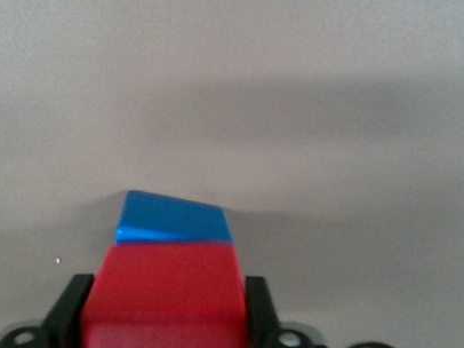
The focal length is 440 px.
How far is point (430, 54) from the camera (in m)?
0.21
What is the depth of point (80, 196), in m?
0.22
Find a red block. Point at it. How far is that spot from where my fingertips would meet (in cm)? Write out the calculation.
Where the fingertips would meet: pixel (172, 300), depth ≈ 16.4 cm
Red block: pixel (165, 329), depth ≈ 12.7 cm
Ahead = object depth − fingertip depth = 12.7 − 16.4 = -3.7 cm
Right of the fingertips ≈ 0.0 cm
Down from the fingertips ≈ -0.5 cm
Distance = √(ahead² + right² + down²) = √((-3.7)² + 0.0² + (-0.5)²) = 3.7 cm
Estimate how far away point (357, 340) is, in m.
0.24
